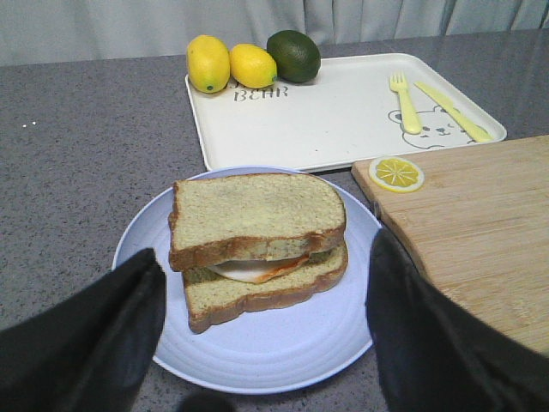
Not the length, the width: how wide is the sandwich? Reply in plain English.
From the image, the width of the sandwich is estimated at 134 mm.
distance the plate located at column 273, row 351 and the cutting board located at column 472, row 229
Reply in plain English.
Measured point to point, the plate located at column 273, row 351 and the cutting board located at column 472, row 229 are 215 mm apart.
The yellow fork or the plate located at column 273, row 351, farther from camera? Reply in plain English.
Measured from the camera, the farther of the yellow fork and the plate located at column 273, row 351 is the yellow fork.
